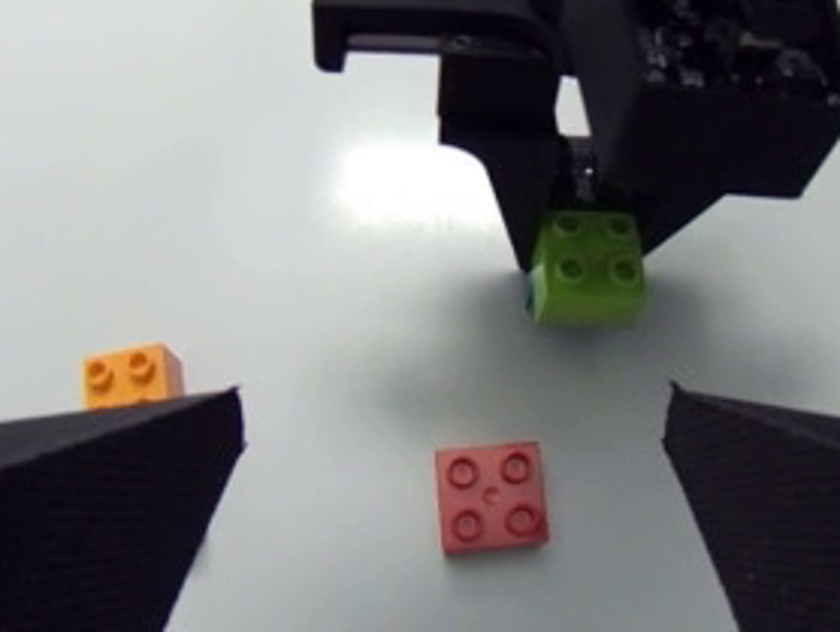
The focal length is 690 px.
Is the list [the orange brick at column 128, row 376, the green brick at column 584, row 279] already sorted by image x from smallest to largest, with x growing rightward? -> yes
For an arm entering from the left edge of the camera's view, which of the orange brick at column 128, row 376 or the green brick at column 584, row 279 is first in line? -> the orange brick
